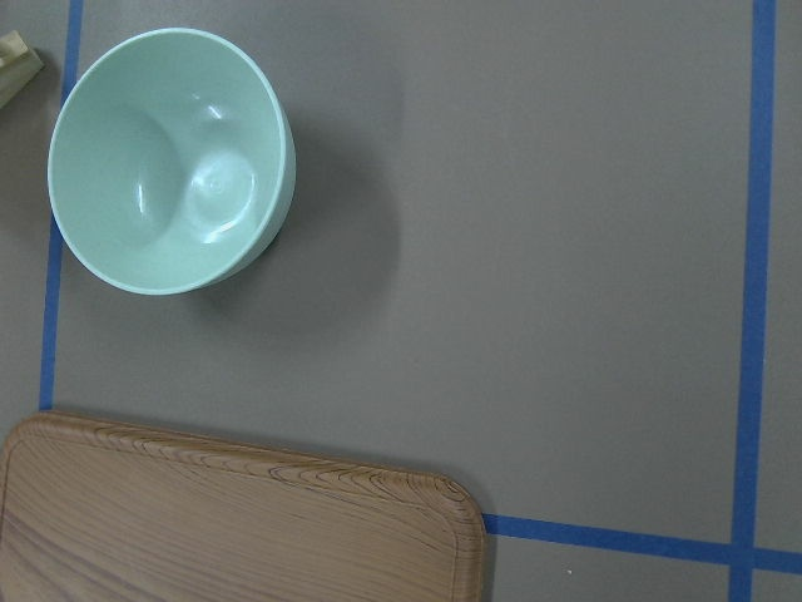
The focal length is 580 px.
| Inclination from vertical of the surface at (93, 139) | 26° |
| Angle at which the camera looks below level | 77° |
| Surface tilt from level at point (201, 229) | 11° |
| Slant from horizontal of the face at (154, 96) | 63° |
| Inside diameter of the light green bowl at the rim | 13 cm |
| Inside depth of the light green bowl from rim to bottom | 5 cm |
